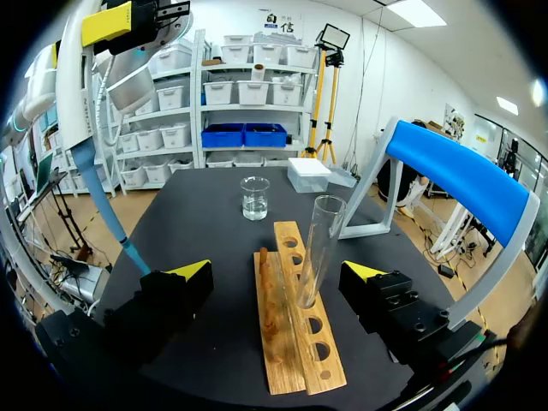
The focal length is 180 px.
the test tube seen at column 316, row 249 distance from lens:
12 cm
the rack seen at column 288, row 346 distance from lens:
17 cm
the surface at column 204, row 323 distance from lens:
20 cm
the surface at column 180, row 87 distance from lens:
133 cm
